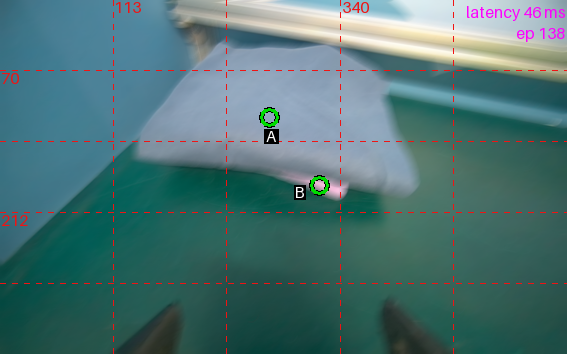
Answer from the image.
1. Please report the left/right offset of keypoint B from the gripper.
Right: 3.9 cm
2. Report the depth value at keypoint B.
19.4 cm
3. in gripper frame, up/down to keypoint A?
Up: 5.6 cm
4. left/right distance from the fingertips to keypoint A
Left: 0.9 cm
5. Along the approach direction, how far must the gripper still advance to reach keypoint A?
13.7 cm
